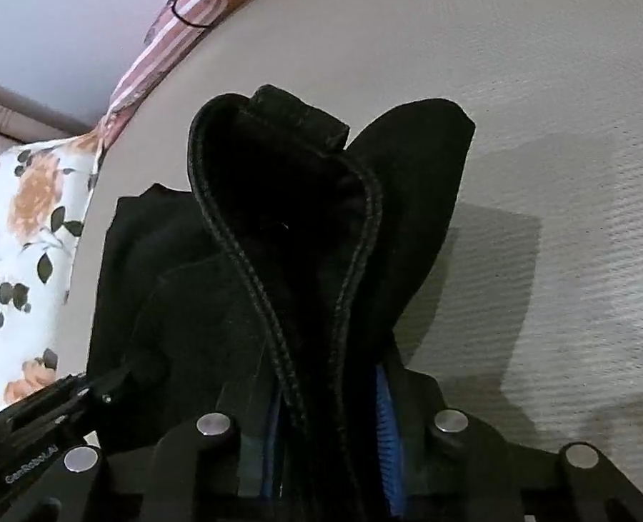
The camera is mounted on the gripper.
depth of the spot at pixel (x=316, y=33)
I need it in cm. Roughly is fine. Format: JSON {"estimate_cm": 32}
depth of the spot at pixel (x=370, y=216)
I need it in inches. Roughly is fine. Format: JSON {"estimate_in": 4}
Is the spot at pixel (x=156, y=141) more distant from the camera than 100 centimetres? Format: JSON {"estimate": false}
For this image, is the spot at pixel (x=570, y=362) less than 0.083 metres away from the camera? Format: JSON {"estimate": false}
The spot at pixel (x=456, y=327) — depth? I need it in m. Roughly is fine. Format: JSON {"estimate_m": 0.18}
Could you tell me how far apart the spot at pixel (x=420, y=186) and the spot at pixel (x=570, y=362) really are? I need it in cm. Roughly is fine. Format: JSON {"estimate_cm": 9}
